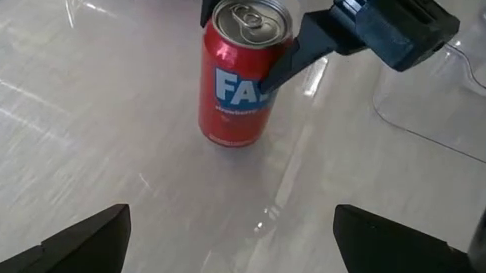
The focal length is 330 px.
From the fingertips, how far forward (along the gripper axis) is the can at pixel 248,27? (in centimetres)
About 13.4 centimetres.
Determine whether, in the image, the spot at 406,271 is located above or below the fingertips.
In the image, the spot at 406,271 is below the fingertips.
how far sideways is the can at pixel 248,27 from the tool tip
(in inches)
It comes to 0.6 inches right.
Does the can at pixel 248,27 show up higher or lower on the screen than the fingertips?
The can at pixel 248,27 is higher in the photo.
